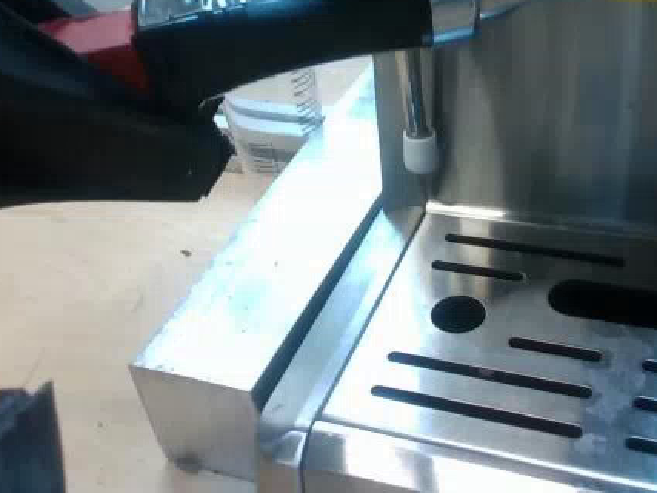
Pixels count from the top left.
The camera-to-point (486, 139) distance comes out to 340 mm.
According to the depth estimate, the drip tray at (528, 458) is 269 mm from the camera.
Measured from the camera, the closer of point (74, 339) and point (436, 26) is point (436, 26).
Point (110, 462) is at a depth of 372 mm.
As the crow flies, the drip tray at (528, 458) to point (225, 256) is 157 mm.
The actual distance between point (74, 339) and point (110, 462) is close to 81 mm.
